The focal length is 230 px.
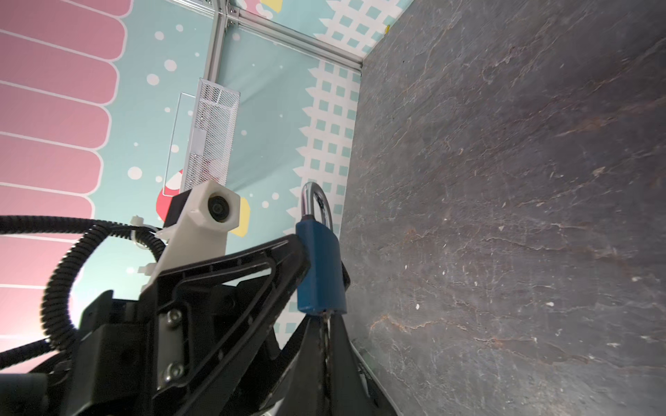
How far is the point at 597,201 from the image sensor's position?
0.619 ft

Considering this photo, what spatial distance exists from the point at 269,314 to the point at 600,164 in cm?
27.5

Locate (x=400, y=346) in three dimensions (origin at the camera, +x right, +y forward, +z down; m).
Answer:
(0.119, 0.378, 0.224)

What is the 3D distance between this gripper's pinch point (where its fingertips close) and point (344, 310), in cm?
1.2

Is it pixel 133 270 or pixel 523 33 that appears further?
pixel 133 270

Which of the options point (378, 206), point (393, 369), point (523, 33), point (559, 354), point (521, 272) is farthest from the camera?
point (378, 206)

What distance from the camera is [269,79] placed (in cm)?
69.8

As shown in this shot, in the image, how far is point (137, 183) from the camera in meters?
0.595

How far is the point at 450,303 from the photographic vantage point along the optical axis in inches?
11.96

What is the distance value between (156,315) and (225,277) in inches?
1.27

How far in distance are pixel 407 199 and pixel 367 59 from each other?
0.467 meters

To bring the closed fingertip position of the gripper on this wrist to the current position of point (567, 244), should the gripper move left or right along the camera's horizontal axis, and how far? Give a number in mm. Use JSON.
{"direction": "right", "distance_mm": 210}

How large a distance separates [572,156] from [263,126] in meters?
0.655

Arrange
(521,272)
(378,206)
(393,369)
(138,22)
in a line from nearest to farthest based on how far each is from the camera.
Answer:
1. (521,272)
2. (393,369)
3. (378,206)
4. (138,22)

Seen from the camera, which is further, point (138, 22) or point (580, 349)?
point (138, 22)

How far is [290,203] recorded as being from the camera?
71.7cm

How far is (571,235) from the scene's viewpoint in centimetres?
20.1

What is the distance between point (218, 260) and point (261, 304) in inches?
1.29

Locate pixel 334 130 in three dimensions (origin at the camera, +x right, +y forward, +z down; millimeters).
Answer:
(24, 764, -211)

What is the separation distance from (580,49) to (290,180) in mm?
616

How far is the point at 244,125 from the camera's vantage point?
2.216 feet

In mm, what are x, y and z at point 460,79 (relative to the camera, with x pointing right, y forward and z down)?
(196, 341, -165)

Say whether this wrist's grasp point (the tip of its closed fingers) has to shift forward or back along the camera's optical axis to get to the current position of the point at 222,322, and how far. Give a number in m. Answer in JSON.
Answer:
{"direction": "forward", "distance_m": 0.024}

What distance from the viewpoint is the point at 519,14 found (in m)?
0.272

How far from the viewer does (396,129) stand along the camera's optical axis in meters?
0.482

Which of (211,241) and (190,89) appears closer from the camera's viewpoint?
(211,241)

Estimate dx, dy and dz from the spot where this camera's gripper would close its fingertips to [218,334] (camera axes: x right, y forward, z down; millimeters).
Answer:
(-52, 19, 11)
